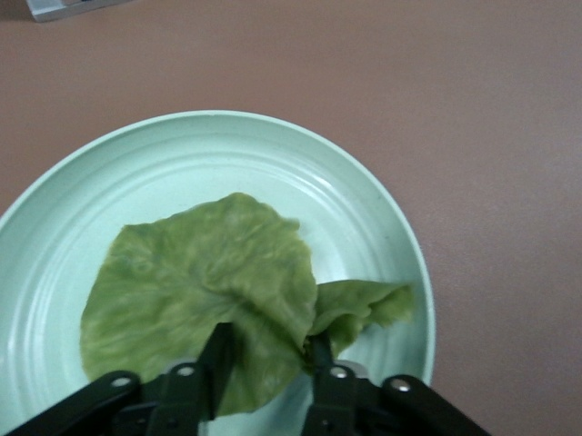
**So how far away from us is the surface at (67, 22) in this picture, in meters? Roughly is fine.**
Looks like 0.25 meters.

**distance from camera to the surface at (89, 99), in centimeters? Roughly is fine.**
Roughly 22 centimeters from the viewpoint.

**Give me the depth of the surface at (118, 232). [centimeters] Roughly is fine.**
Its depth is about 18 centimeters.

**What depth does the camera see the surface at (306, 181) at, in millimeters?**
Estimated at 194 millimeters.

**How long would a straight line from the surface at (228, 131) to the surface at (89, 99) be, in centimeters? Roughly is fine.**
Approximately 10 centimeters.

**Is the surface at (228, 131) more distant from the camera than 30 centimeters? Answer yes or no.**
No.

